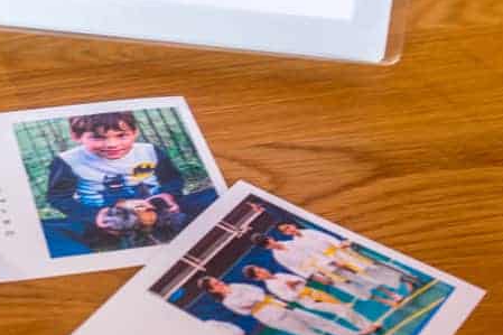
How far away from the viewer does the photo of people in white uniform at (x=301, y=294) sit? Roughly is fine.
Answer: From the viewpoint of this photo, the photo of people in white uniform at (x=301, y=294) is 66 centimeters away.
